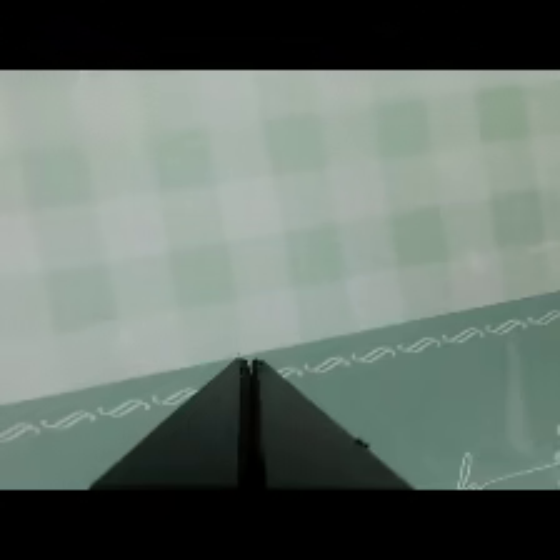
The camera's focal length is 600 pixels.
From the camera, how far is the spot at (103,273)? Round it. 39 centimeters
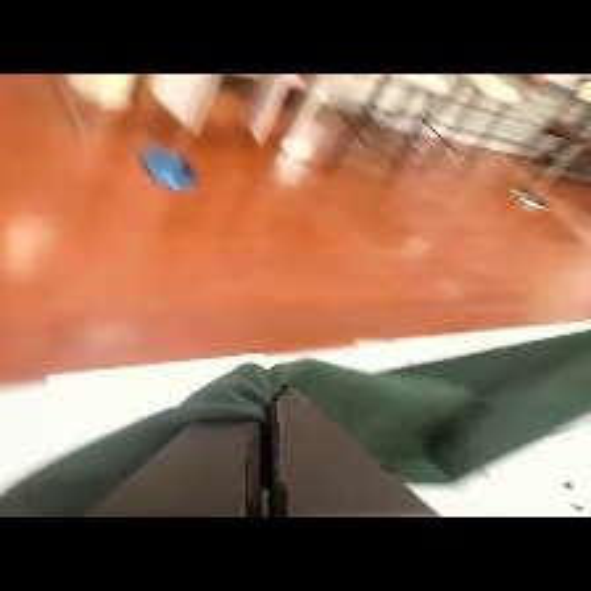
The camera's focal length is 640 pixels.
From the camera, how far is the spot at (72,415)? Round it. 79 centimeters
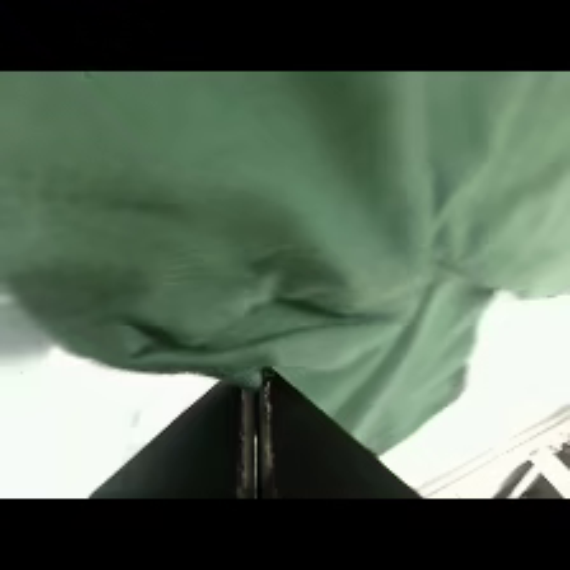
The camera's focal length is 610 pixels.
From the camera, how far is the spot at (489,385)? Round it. 38 centimeters
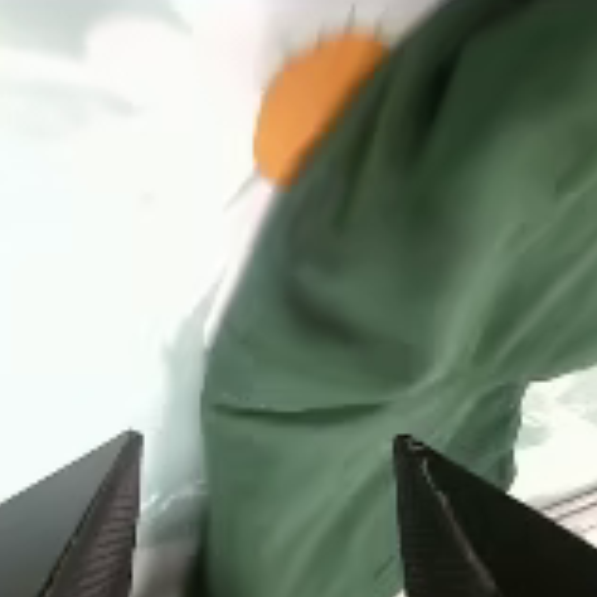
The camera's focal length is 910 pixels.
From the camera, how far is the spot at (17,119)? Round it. 15 centimeters
